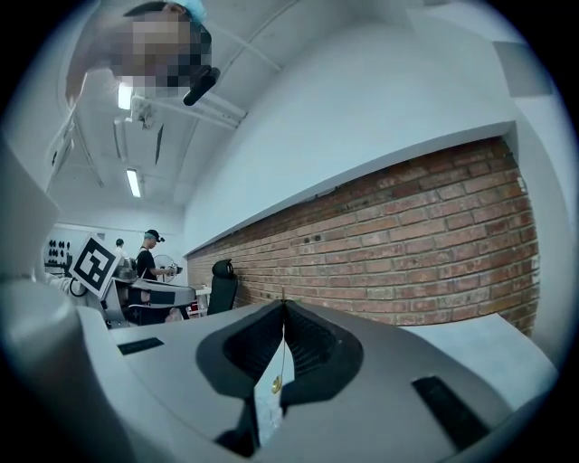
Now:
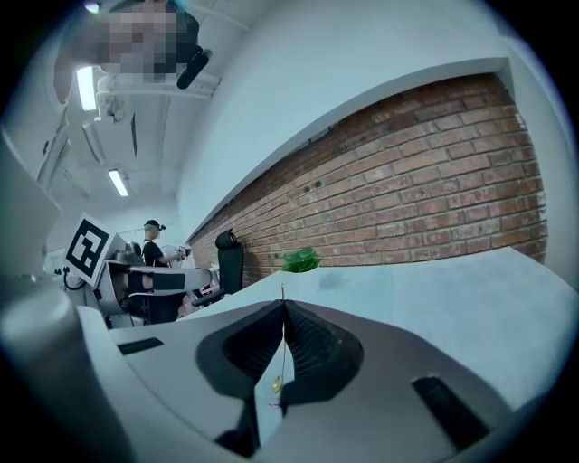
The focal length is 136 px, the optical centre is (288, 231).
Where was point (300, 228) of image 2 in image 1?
[295, 275]
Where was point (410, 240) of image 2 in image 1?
[397, 305]
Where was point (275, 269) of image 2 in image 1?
hidden
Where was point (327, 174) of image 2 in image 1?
[327, 231]
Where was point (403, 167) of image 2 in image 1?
[399, 235]
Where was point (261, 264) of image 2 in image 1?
[252, 300]
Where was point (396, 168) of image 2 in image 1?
[393, 235]
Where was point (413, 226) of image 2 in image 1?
[402, 293]
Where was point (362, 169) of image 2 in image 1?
[360, 232]
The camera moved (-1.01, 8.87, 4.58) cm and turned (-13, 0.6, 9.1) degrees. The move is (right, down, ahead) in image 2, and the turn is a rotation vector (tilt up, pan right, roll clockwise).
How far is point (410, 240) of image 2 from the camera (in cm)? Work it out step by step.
Match in image 1: (397, 305)
Lens distortion: too large to triangulate
Depth ≈ 43.6 cm
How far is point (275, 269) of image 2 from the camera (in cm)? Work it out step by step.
Match in image 1: hidden, so can't triangulate
Depth ≈ 101.5 cm
